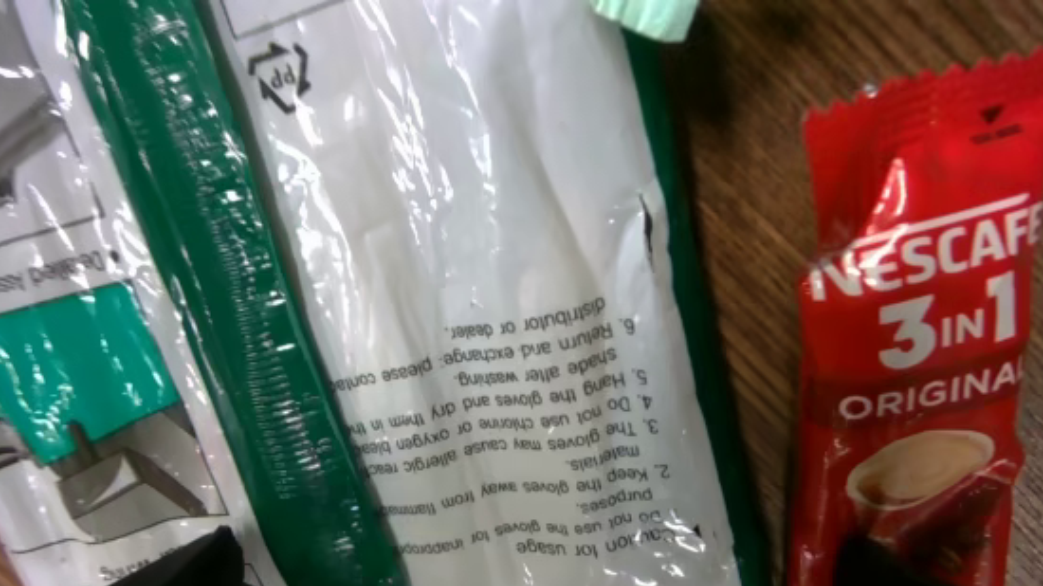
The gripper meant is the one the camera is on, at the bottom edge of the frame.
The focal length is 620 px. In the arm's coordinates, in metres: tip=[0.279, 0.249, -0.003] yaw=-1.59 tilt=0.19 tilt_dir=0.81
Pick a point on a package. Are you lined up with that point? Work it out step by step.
Package: at (490, 342)
Spot straight below the gripper: (537, 565)
Gap right in the picture ≈ -0.006 m
Gap up in the picture ≈ 0.037 m
Picture right, in the arm's axes = (cos(yaw), sin(yaw)) = (cos(-1.59), sin(-1.59)) = (-0.019, -1.000)
Picture up, in the arm's axes = (-sin(yaw), cos(yaw)) = (1.000, -0.019)
Move = gap right * picture right + gap up * picture up = -0.006 * (-0.019, -1.000) + 0.037 * (1.000, -0.019) = (0.037, 0.005) m
Target = tip + move = (0.279, 0.249) + (0.037, 0.005) = (0.316, 0.254) m
Distance to move = sqrt(0.037^2 + 0.005^2) = 0.037 m
Lined up (within 0.02 m)? 0.037 >= 0.02, so no
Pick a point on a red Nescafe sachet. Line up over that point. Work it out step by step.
Red Nescafe sachet: at (924, 361)
Spot straight below the gripper: (537, 565)
Gap right in the picture ≈ 0.048 m
Gap up in the picture ≈ 0.037 m
Picture right, in the arm's axes = (cos(yaw), sin(yaw)) = (cos(-1.59), sin(-1.59)) = (-0.019, -1.000)
Picture up, in the arm's axes = (-sin(yaw), cos(yaw)) = (1.000, -0.019)
Move = gap right * picture right + gap up * picture up = 0.048 * (-0.019, -1.000) + 0.037 * (1.000, -0.019) = (0.036, -0.049) m
Target = tip + move = (0.279, 0.249) + (0.036, -0.049) = (0.315, 0.200) m
Distance to move = sqrt(0.036^2 + (-0.049)^2) = 0.061 m
Lined up before the move (within 0.02 m)? 0.061 >= 0.02, so no
